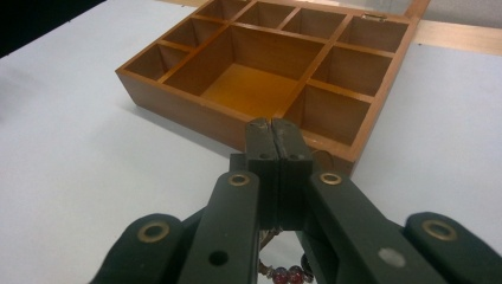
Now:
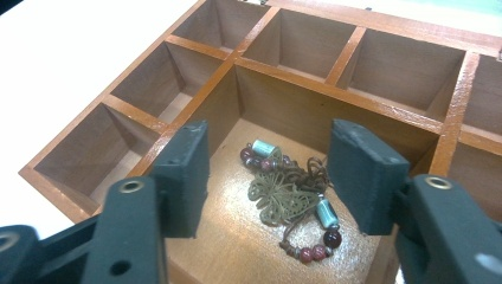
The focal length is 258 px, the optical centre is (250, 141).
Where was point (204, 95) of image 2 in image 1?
[213, 37]
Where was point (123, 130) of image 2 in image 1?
[165, 65]
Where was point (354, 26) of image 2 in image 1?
[294, 7]
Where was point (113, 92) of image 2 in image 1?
[164, 38]
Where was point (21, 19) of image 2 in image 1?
[85, 22]
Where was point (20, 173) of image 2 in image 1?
[116, 71]
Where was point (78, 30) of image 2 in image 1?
[126, 26]
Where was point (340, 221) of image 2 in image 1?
hidden
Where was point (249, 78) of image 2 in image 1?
[237, 33]
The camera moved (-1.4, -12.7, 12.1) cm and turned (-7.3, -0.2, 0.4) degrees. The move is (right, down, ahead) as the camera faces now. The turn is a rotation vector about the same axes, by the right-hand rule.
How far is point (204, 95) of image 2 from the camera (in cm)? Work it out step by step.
Same point in image 1: (213, 37)
Lens distortion: small
Corrected for the turn = (213, 37) rotated by (7.3, 0.2, -0.4) degrees = (211, -3)
Shift in y = -3 - 95 = -98 px
Pixels from centre = -3 - 141 = -144 px
Depth = (focal length * move down - pixels from centre * move ahead) / shift = (258 * (-12.7) - (-144) * 12.1) / (-98) = (-3276.6 - (-1742.4)) / (-98) = -1534.2 / (-98) = 15.7 cm
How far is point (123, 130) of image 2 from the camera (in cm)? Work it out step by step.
Same point in image 1: (165, 65)
Lens distortion: small
Corrected for the turn = (165, 65) rotated by (7.3, 0.2, -0.4) degrees = (161, 28)
Shift in y = 28 - 130 = -102 px
Pixels from centre = 28 - 141 = -113 px
Depth = (focal length * move down - pixels from centre * move ahead) / shift = (258 * (-12.7) - (-113) * 12.1) / (-102) = (-3276.6 - (-1367.3)) / (-102) = -1909.3 / (-102) = 18.7 cm
